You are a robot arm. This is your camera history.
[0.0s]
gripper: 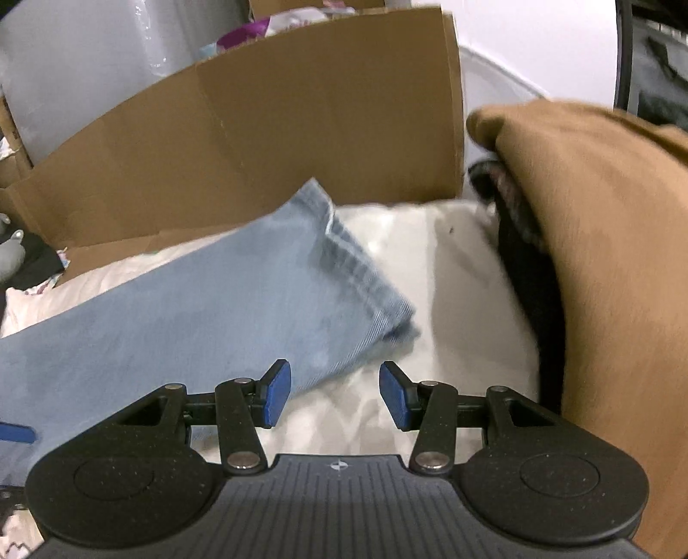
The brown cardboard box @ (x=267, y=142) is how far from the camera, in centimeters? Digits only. 30.1
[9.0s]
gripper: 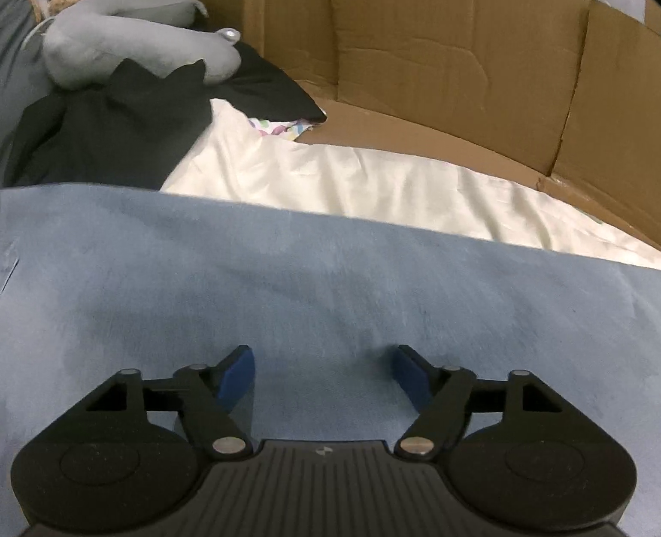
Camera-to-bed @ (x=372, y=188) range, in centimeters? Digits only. 23.8
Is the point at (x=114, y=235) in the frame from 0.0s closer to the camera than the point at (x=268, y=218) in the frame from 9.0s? No
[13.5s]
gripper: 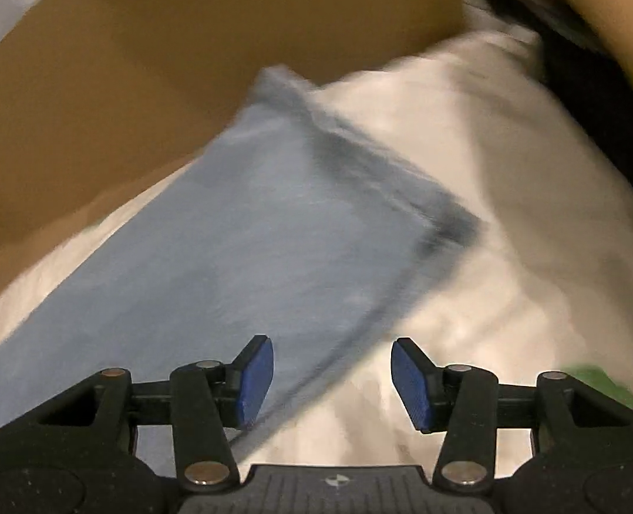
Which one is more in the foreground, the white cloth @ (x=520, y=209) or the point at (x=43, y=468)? point at (x=43, y=468)
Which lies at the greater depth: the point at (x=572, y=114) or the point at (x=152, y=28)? point at (x=152, y=28)
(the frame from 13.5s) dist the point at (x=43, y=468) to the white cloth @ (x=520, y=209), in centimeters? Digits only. 22.2
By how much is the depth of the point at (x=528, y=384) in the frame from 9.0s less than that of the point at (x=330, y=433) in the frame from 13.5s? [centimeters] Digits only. 12.4
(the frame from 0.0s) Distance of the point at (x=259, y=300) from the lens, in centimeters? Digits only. 27.3
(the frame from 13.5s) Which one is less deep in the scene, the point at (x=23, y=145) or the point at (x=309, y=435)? point at (x=309, y=435)
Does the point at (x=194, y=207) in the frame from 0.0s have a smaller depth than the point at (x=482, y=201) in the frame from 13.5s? No
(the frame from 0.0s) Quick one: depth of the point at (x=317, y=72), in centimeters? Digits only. 23.2
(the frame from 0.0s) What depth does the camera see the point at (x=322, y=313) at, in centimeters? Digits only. 24.6
